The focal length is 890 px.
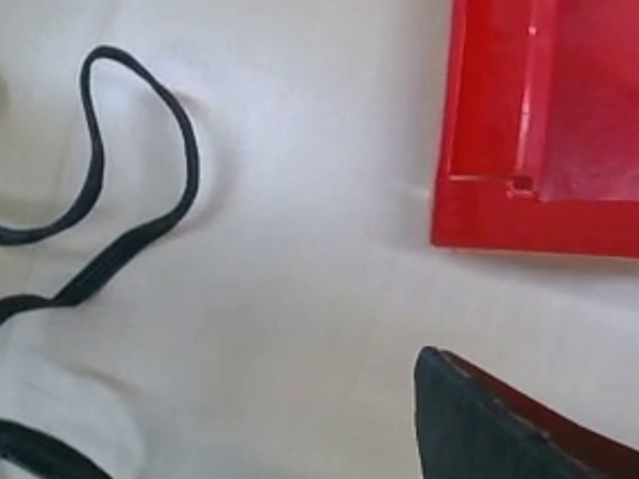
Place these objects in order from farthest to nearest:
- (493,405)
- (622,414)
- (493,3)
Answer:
(622,414), (493,3), (493,405)

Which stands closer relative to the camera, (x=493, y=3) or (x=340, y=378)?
(x=493, y=3)

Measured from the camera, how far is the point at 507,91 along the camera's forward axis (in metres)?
0.196

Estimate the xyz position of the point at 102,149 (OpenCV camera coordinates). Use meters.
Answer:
(-0.061, -0.025, 0.245)

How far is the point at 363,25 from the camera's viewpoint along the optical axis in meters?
0.241

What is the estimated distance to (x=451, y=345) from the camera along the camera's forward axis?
23.7cm

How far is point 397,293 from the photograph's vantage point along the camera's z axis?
0.238 m

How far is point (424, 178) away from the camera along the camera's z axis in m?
0.239

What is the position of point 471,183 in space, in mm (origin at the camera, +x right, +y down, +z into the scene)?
(32, -12, 198)

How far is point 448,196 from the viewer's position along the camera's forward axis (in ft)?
0.665

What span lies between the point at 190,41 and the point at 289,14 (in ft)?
0.092

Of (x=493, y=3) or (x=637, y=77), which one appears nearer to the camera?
(x=493, y=3)

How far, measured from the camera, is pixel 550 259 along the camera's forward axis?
0.236 meters

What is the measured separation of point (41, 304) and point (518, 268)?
5.08 inches

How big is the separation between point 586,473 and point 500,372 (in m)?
0.141

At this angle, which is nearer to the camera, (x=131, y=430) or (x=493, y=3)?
(x=493, y=3)

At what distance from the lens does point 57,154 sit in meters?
0.246

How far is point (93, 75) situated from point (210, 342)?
82 mm

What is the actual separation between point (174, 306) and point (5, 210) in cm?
5.7

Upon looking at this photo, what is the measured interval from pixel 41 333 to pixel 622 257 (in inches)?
5.99

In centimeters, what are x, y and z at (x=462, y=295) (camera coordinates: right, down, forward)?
(3.6, 1.5, 23.7)

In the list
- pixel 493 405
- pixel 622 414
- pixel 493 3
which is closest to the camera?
pixel 493 405

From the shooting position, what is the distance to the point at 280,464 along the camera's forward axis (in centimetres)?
23.9
